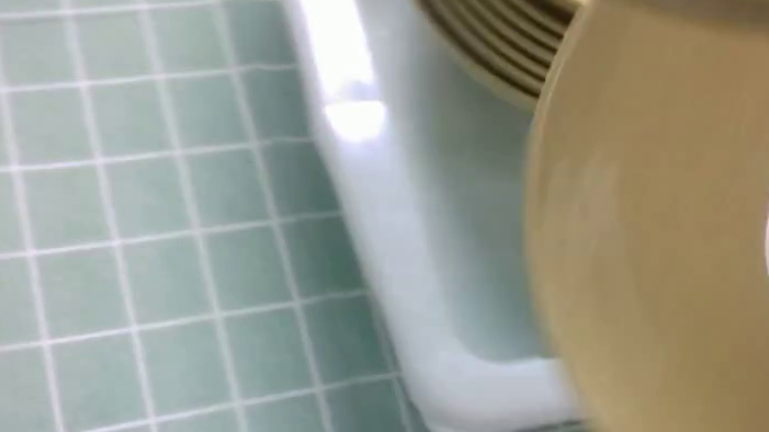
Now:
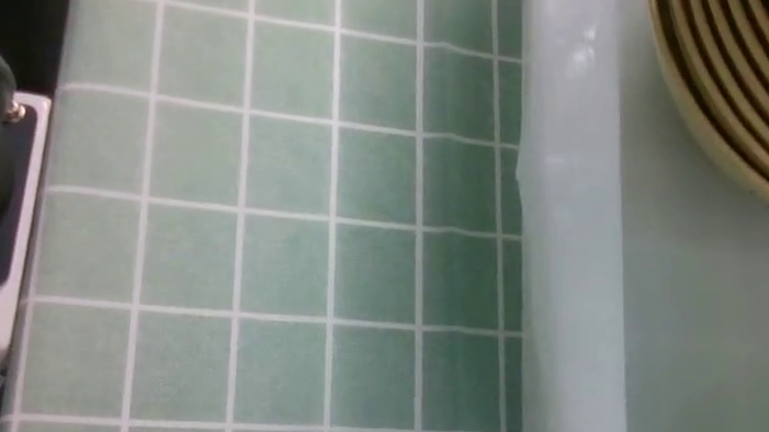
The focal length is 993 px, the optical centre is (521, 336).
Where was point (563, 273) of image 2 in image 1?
[368, 198]
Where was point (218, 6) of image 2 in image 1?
[52, 82]
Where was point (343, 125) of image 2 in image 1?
[185, 152]
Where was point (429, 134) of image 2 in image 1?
[262, 141]
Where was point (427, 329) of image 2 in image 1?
[304, 302]
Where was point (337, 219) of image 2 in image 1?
[201, 230]
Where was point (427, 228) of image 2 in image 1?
[281, 219]
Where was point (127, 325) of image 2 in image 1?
[43, 358]
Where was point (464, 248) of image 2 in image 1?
[318, 228]
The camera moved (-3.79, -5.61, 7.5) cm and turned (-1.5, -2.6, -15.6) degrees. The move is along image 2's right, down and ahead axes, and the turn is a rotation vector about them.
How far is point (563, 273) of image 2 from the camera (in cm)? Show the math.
Match in image 1: (368, 198)
Lens distortion: small
Without the rotation = (368, 198) rotated by (1.5, 2.6, 15.6) degrees = (459, 142)
Parallax in y = 142 - 273 = -131 px
Pixels from centre = 142 - 336 = -194 px
Depth = (focal length * move down - pixels from centre * move ahead) / parallax = (993 * (-5.61) - (-194) * 7.5) / (-131) = (-5570.73 - (-1455)) / (-131) = -4115.73 / (-131) = 31.4 cm
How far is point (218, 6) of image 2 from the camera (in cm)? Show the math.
Match in image 1: (52, 82)
Lens distortion: small
Without the rotation = (52, 82) rotated by (1.5, 2.6, 15.6) degrees = (189, -51)
Parallax in y = -51 - 6 = -57 px
Pixels from centre = -51 - 336 = -387 px
Depth = (focal length * move down - pixels from centre * move ahead) / parallax = (993 * (-5.61) - (-387) * 7.5) / (-57) = (-5570.73 - (-2902.5)) / (-57) = -2668.23 / (-57) = 46.8 cm
